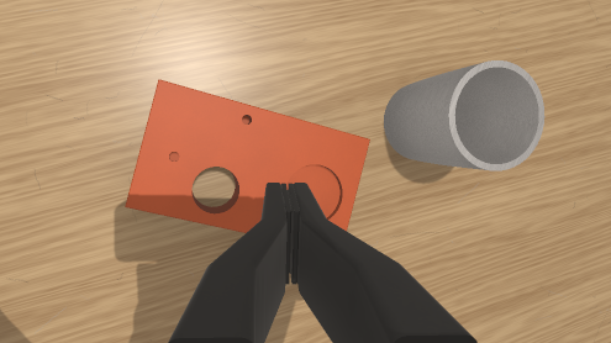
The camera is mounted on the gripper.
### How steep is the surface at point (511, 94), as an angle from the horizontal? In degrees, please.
90

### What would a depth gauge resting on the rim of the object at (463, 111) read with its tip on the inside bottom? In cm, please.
6.4

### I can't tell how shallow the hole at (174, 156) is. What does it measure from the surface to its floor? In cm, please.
0.4

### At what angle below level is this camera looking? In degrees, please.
73

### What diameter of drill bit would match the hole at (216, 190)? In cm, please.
2.5

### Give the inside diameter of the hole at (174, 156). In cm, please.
0.5

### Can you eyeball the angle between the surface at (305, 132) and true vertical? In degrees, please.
90

